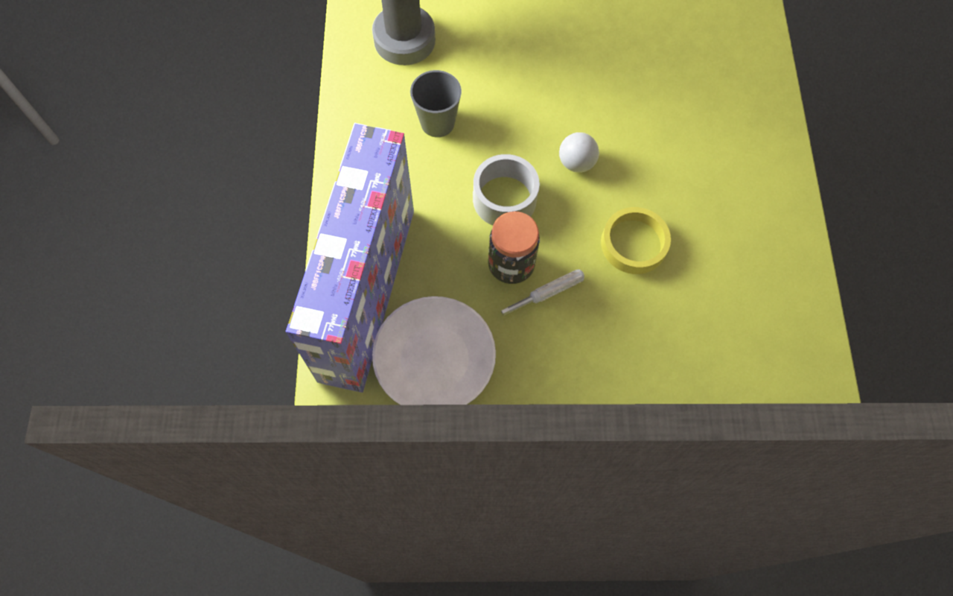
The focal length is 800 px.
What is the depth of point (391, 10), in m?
1.152
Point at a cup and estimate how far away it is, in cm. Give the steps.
Location: (436, 97)
Endpoints: (426, 133), (440, 70)
Size in pixels = sqrt((440 - 426)**2 + (133 - 70)**2) = 65 px
Real size ~ 9.2 cm
Depth = focal length * real size / size in pixels = 800 * 9.2 / 65 = 113.2 cm
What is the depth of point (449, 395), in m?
1.026
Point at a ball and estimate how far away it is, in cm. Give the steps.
Location: (579, 152)
Endpoints: (565, 138), (593, 166)
Size in pixels = sqrt((593 - 565)**2 + (166 - 138)**2) = 40 px
Real size ~ 5.5 cm
Depth = focal length * real size / size in pixels = 800 * 5.5 / 40 = 110.0 cm
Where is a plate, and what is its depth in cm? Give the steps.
Location: (433, 353)
Endpoints: (373, 350), (494, 350)
Size in pixels = 494 - 373 = 121 px
Real size ~ 15.8 cm
Depth = focal length * real size / size in pixels = 800 * 15.8 / 121 = 104.5 cm
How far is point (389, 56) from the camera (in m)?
1.216
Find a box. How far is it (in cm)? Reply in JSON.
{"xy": [354, 260], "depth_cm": 89.1}
